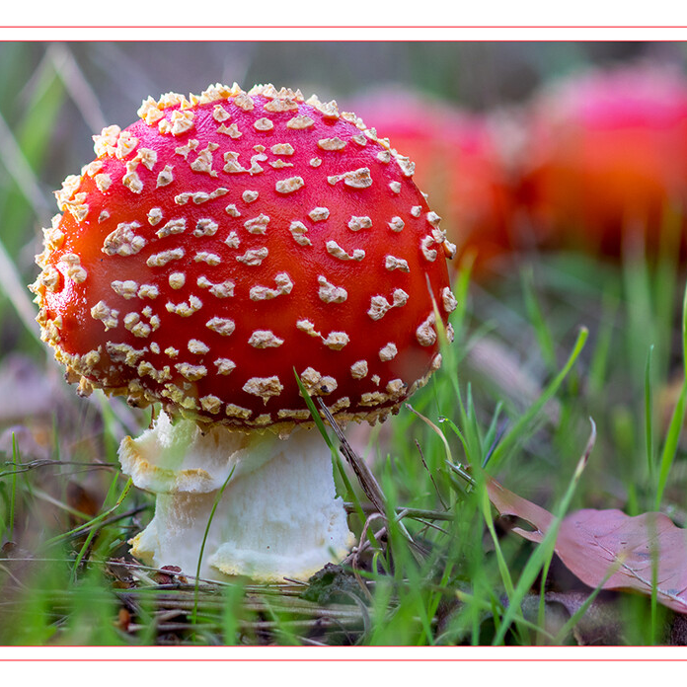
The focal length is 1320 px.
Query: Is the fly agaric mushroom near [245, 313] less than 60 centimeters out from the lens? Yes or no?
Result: yes
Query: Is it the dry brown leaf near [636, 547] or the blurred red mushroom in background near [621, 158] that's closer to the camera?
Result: the dry brown leaf
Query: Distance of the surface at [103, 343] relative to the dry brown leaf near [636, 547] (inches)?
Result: approximately 4.2 inches
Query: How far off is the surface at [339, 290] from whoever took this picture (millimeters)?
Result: approximately 238 millimeters
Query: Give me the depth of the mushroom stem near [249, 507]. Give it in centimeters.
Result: approximately 26.4 centimeters
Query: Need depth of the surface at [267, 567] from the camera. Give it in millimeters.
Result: approximately 259 millimeters
